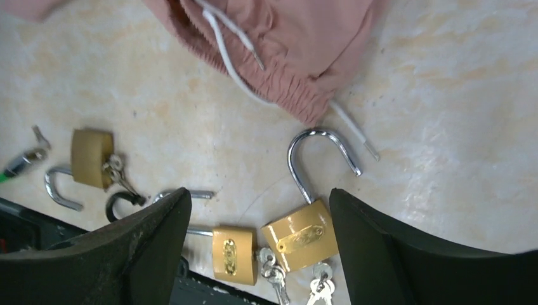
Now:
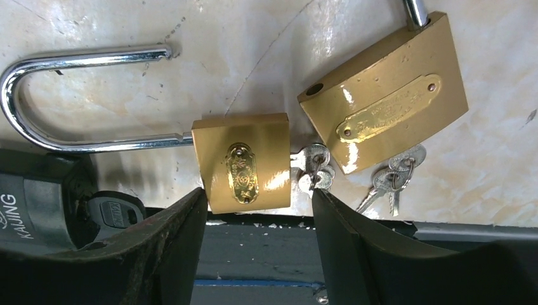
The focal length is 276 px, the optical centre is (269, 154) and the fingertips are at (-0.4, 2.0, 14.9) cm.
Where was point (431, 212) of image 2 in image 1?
out of view
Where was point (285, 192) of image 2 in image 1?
[249, 273]
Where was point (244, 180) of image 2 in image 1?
[230, 259]
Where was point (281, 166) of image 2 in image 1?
[247, 255]
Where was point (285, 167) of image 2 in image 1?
[249, 257]
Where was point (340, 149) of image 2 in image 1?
[279, 255]
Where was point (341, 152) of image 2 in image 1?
[280, 257]
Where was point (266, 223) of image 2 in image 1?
[250, 300]
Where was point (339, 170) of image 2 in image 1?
[283, 269]
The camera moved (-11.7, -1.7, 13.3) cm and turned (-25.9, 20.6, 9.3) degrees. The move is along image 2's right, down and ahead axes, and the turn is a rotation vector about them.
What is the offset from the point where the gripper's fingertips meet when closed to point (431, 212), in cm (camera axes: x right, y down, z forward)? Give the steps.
Match in image 1: out of view, so can't triangulate
Depth by eye: about 18.6 cm
Right of the camera: about 11.1 cm
Down from the camera: about 4.0 cm
Offset = (right, down, depth) - fingertips = (11.1, 4.0, 18.6) - (-0.4, 2.0, 14.9) = (11.5, 2.0, 3.7) cm
Between the fingers? no
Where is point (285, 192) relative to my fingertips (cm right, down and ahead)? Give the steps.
Match in image 1: (249, 273)
Lens distortion: small
Without the rotation = (249, 273) rotated by (25.9, -20.6, -9.3) degrees = (157, 155)
Disparity in x = 157 - 285 = -128 px
Pixels from centre = 157 - 269 = -112 px
Depth = (focal length * move right - pixels from centre * move ahead) / disparity = (276 * (-11.7) - (-112) * 13.3) / (-128) = (-3229.2 - (-1489.6)) / (-128) = -1739.6 / (-128) = 13.6 cm
Right of the camera = (x - centre x) * depth / focal length = (285 - 269) * 13.6 / 276 = 0.8 cm
Down from the camera = (y - centre y) * depth / focal length = (192 - 154) * 13.6 / 276 = 1.9 cm
Offset = (right, down, depth) - fingertips = (0.8, 1.9, 13.6) - (-0.4, 2.0, 14.9) = (1.2, -0.1, -1.3) cm
Between the fingers? maybe
